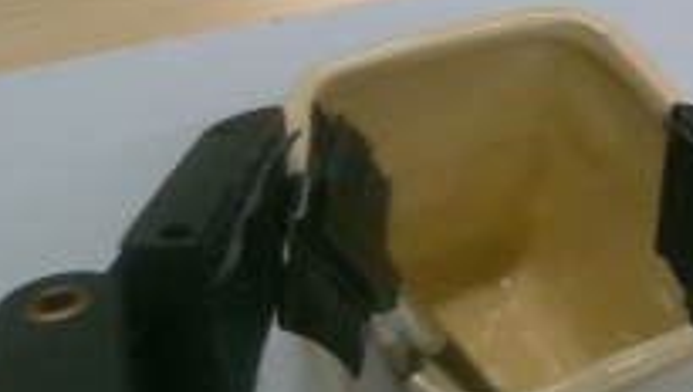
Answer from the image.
[request] Is the spot at pixel (353,353) at a shallower depth than the spot at pixel (596,261)?
[reply] Yes
[request] closer to camera: the spot at pixel (637,383) or the spot at pixel (52,86)?
[reply] The spot at pixel (637,383)
[request] I'd like to know the distance between the spot at pixel (650,288) and the spot at pixel (52,86).
[reply] 0.227 m
